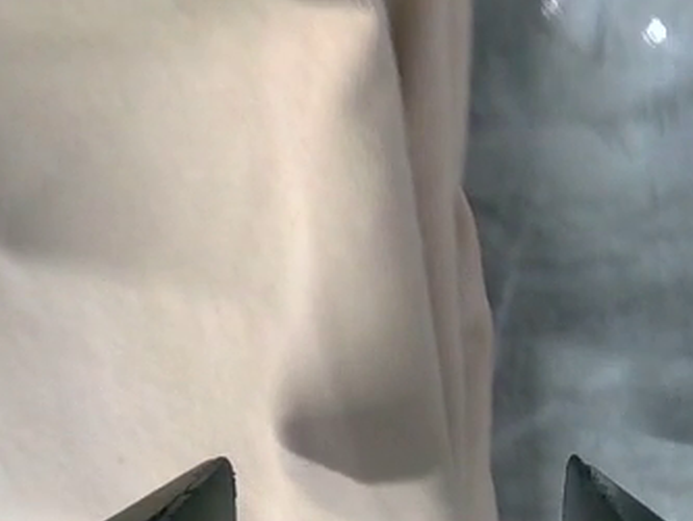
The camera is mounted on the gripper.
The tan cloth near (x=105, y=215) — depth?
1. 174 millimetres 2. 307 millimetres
1

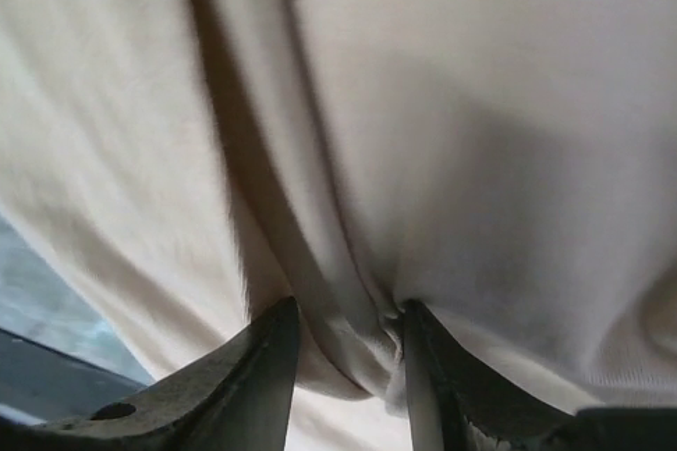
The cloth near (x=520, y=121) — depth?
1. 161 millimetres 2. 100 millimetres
2

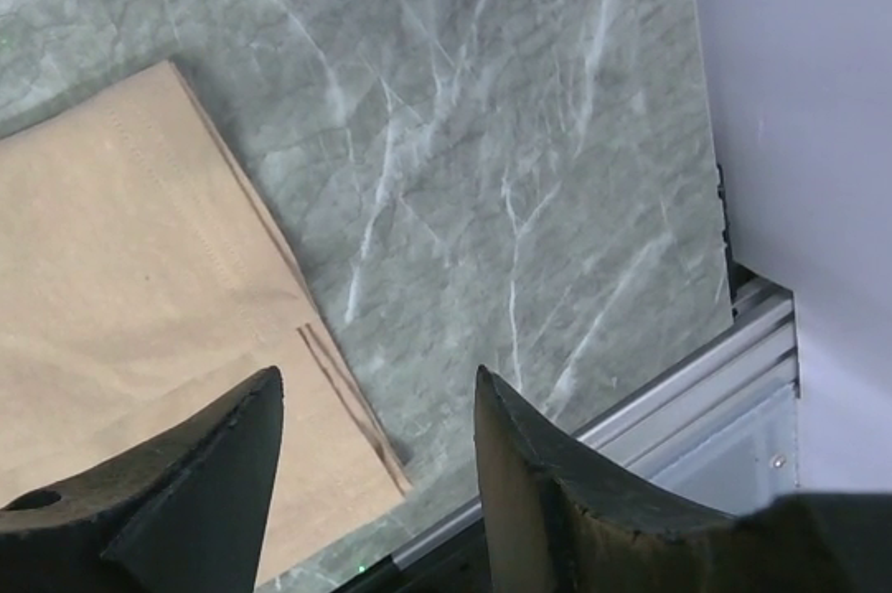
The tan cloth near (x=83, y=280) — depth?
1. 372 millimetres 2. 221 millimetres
2

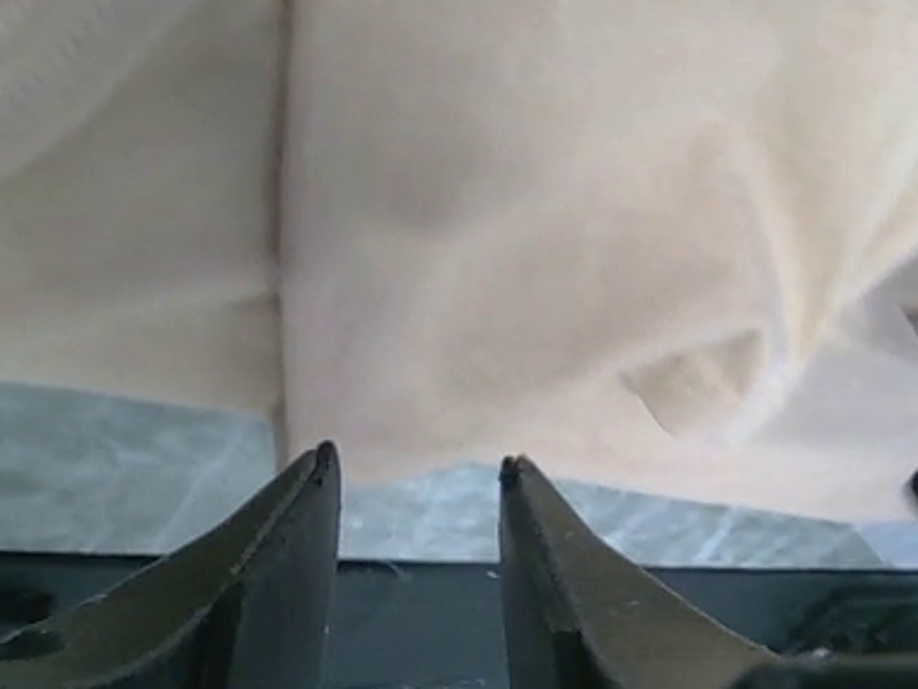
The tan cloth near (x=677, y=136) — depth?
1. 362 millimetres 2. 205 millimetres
2

